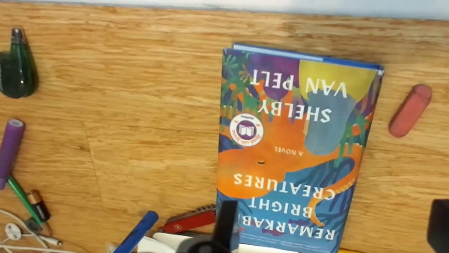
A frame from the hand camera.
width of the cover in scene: 0.16 m.
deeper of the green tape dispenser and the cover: The green tape dispenser.
